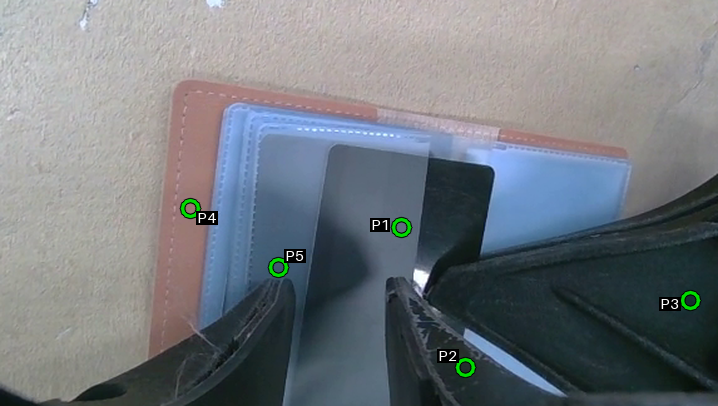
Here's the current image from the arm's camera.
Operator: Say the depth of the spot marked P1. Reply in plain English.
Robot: It's roughly 163 mm from the lens.
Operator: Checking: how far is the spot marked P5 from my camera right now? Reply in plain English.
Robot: About 155 mm from the camera.
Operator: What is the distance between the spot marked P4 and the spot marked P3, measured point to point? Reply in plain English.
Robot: I'd say 138 mm.
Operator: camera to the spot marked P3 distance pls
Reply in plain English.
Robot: That's 142 mm.
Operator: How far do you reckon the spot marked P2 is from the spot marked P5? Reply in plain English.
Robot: They're about 82 mm apart.
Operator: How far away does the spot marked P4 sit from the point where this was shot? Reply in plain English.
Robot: Around 150 mm.
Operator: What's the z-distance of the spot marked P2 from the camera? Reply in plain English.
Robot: Around 84 mm.
